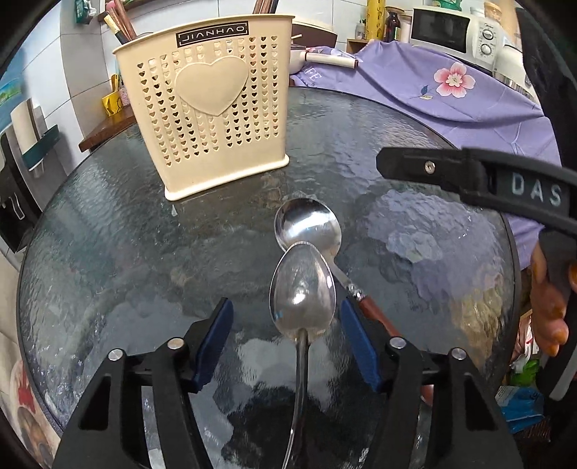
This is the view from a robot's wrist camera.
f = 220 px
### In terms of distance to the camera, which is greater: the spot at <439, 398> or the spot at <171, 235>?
spot at <171, 235>

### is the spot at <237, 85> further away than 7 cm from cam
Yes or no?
yes

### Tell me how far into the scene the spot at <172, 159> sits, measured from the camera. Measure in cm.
16.3

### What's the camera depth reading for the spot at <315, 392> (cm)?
9.6

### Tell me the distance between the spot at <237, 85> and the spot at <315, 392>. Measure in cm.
21.1

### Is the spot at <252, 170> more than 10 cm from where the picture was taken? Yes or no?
yes

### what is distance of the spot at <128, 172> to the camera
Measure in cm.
24.3

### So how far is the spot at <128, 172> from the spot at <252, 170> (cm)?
19.7

